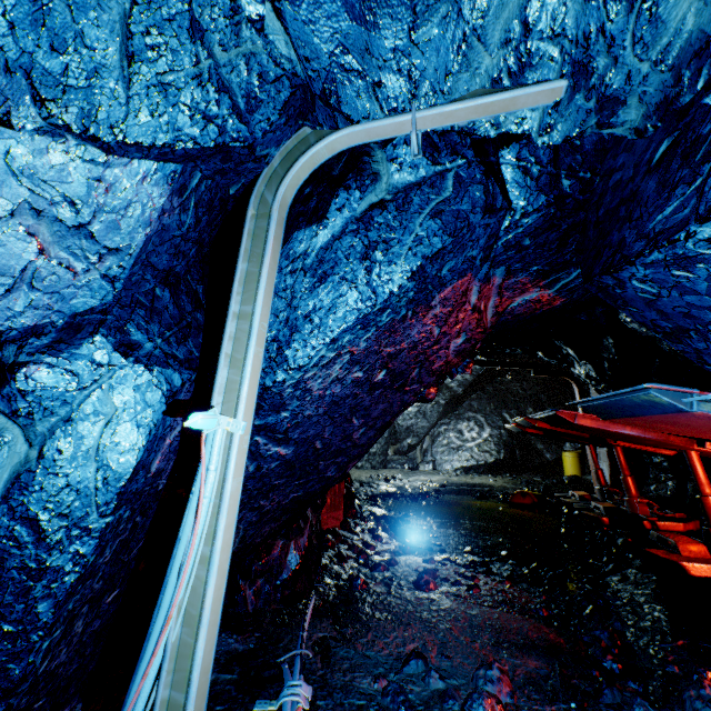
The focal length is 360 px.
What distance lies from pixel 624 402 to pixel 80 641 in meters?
4.73

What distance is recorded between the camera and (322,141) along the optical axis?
2.07 metres

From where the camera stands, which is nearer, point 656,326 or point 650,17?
point 650,17

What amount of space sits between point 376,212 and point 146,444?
189cm

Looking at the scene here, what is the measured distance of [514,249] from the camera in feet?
8.43

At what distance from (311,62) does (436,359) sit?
212 centimetres

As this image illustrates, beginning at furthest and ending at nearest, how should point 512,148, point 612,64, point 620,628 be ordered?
point 620,628 > point 512,148 > point 612,64

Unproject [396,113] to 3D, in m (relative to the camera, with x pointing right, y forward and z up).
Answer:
(0.23, 1.97, 1.34)

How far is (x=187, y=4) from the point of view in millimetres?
1459

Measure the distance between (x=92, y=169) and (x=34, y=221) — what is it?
35 cm

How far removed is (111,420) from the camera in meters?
1.90

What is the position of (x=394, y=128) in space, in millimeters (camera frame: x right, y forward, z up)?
(224, 2016, 1288)

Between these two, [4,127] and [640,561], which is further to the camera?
[640,561]

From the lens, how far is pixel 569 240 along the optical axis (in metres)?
2.61

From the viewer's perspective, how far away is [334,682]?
278 centimetres

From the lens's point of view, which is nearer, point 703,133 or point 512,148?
point 703,133

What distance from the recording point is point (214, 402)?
1889 millimetres

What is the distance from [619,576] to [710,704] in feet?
10.1

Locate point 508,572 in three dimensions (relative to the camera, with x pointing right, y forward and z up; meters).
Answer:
(2.28, 5.30, -3.24)

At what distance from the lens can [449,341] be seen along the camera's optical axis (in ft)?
9.54

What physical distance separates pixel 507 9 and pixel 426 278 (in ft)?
4.18

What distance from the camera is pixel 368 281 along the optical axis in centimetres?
216

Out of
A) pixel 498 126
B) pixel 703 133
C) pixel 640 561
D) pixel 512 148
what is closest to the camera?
pixel 703 133
